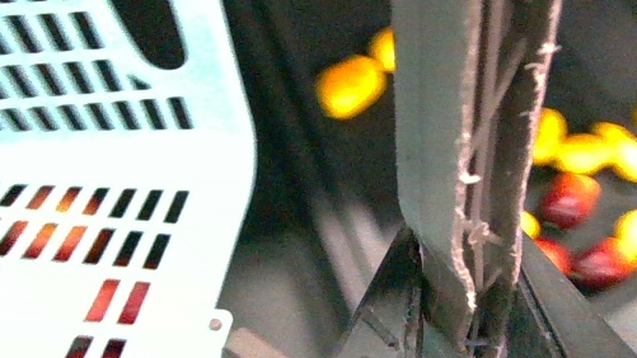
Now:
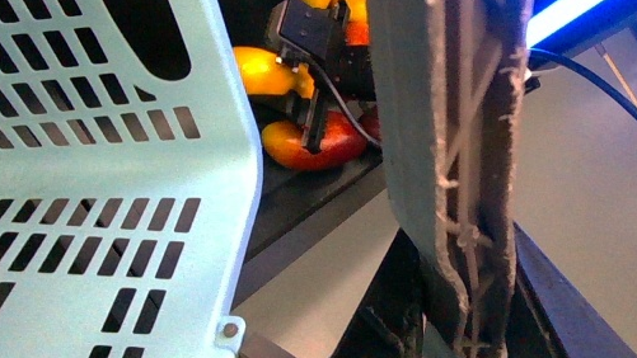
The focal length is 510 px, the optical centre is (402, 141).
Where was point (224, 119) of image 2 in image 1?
moved
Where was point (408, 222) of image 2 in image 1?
on the gripper
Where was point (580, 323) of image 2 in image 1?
on the gripper
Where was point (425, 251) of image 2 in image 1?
on the gripper
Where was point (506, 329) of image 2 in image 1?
on the gripper
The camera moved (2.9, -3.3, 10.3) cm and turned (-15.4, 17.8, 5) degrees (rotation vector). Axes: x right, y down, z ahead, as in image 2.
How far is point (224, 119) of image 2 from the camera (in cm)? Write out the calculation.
Same point in image 1: it moved, so can't triangulate
Estimated depth: about 25.9 cm
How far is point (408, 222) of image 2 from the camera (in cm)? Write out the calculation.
Same point in image 1: it moves with the camera, so can't triangulate
Estimated depth: about 7.4 cm
